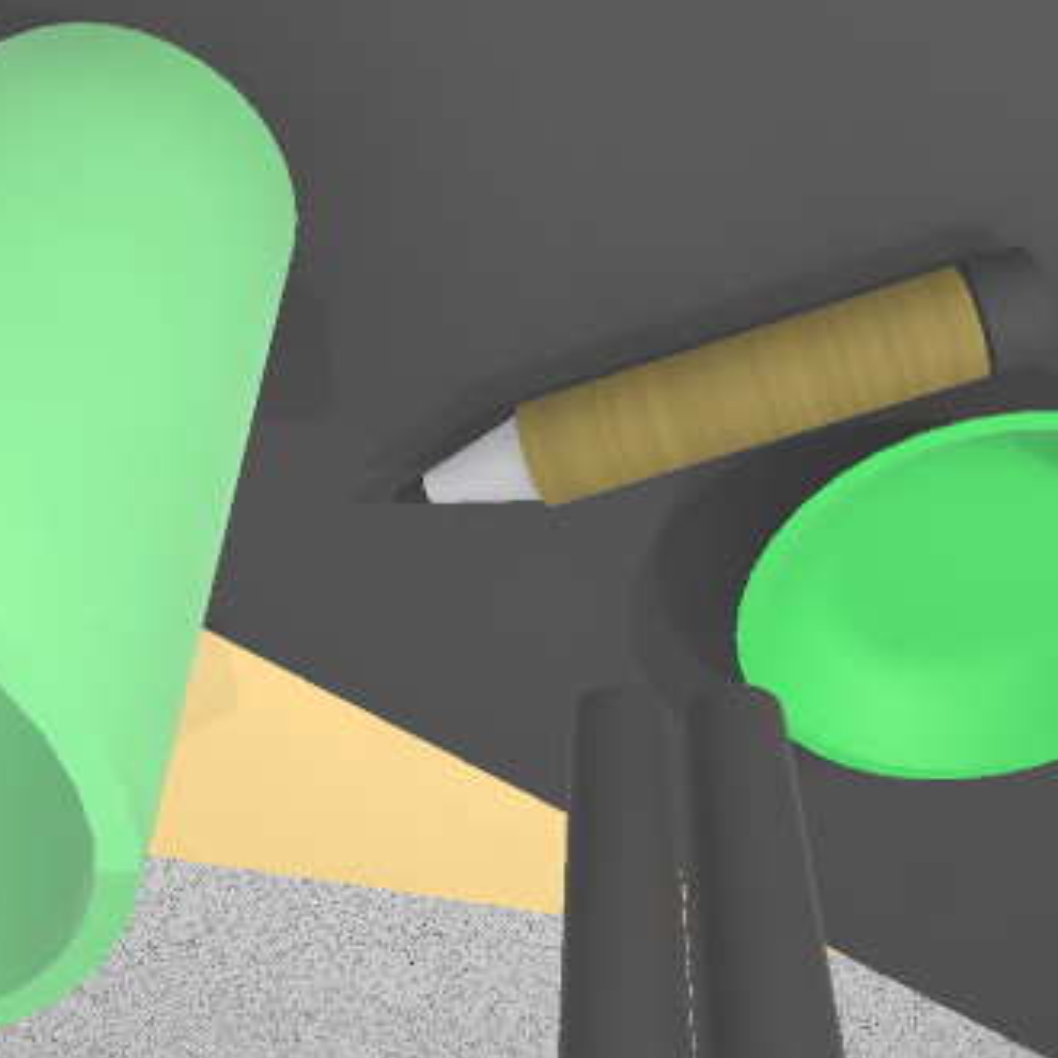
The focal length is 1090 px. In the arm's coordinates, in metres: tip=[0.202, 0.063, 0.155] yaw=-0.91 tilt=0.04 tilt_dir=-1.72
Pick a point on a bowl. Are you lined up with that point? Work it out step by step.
Bowl: at (995, 594)
Spot straight below the gripper: (644, 428)
Gap right in the image: about 0.065 m
Gap up in the image: about -0.047 m
Image right, in the arm's axes = (cos(yaw), sin(yaw)) = (cos(-0.91), sin(-0.91)) = (0.614, -0.790)
Image up, in the arm's axes = (-sin(yaw), cos(yaw)) = (0.790, 0.614)
Move = gap right * image right + gap up * image up = 0.065 * (0.614, -0.790) + (-0.047) * (0.790, 0.614) = (0.003, -0.080) m
New position = tip + move = (0.202, 0.063) + (0.003, -0.080) = (0.205, -0.017) m
Length of the move = sqrt(0.003^2 + (-0.080)^2) = 0.080 m
Lined up (within 0.02 m)? 0.080 >= 0.02, so no
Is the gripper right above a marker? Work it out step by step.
Marker: at (761, 386)
Spot straight below the gripper: (644, 428)
Gap right in the image: about 0.017 m
Gap up in the image: about 0.007 m
Image right, in the arm's axes = (cos(yaw), sin(yaw)) = (cos(-0.91), sin(-0.91)) = (0.614, -0.790)
Image up, in the arm's axes = (-sin(yaw), cos(yaw)) = (0.790, 0.614)
Move = gap right * image right + gap up * image up = 0.017 * (0.614, -0.790) + 0.007 * (0.790, 0.614) = (0.016, -0.009) m
New position = tip + move = (0.202, 0.063) + (0.016, -0.009) = (0.218, 0.054) m
Length of the move = sqrt(0.016^2 + (-0.009)^2) = 0.018 m
Lined up (within 0.02 m)? 0.018 < 0.02, so yes
